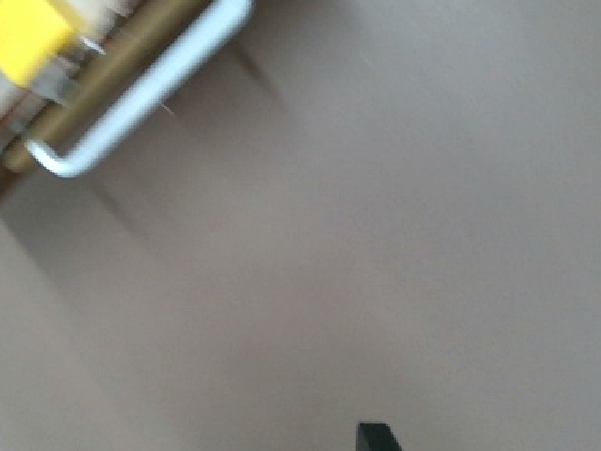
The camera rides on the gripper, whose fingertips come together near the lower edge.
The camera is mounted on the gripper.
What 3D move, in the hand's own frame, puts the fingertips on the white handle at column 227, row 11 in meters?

0.015 right, 0.154 up and 0.205 forward

